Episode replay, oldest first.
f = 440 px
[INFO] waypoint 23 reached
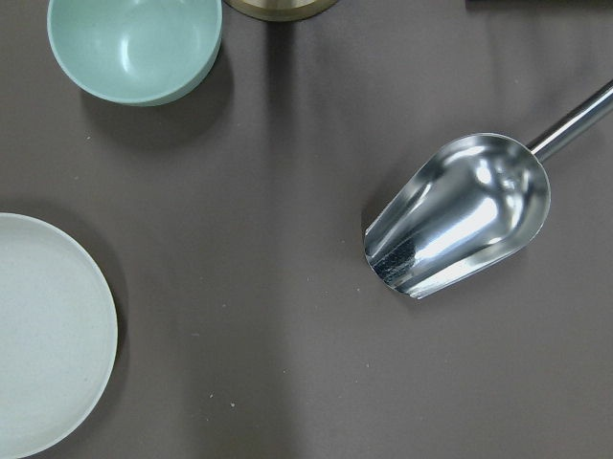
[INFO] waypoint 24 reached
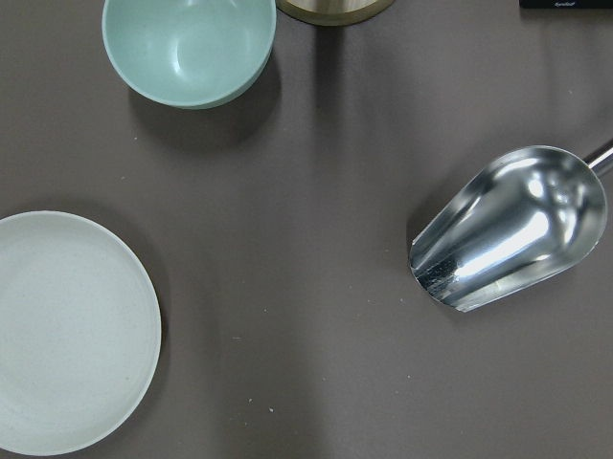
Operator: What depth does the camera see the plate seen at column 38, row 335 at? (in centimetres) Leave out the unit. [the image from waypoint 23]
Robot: 37.6
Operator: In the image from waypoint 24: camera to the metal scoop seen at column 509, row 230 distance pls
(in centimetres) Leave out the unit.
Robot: 34.3
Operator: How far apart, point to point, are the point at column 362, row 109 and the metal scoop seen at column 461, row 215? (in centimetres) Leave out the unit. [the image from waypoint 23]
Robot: 12.3
